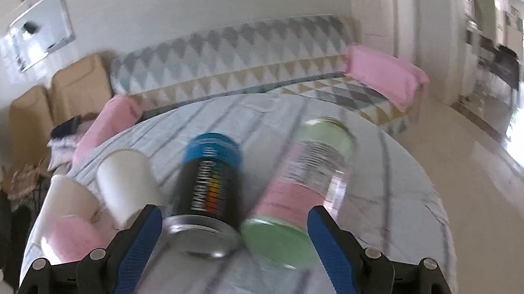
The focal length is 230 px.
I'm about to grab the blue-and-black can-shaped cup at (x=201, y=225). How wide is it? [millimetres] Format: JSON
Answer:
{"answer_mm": 53}
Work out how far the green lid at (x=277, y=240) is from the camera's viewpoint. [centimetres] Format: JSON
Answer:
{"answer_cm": 14.0}
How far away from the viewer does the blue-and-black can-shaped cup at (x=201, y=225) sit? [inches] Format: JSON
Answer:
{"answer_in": 5.8}
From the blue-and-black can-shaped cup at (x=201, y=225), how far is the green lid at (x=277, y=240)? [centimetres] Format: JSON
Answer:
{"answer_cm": 5.2}
